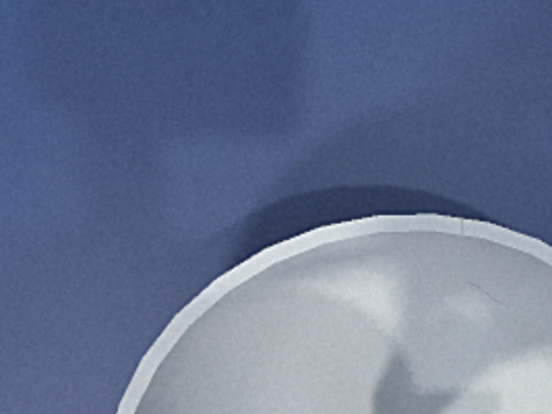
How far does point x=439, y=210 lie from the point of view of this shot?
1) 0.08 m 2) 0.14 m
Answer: 2) 0.14 m
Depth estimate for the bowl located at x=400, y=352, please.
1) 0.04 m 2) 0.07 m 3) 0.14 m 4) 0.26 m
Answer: 3) 0.14 m
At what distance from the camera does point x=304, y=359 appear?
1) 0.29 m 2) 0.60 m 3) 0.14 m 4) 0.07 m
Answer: 3) 0.14 m
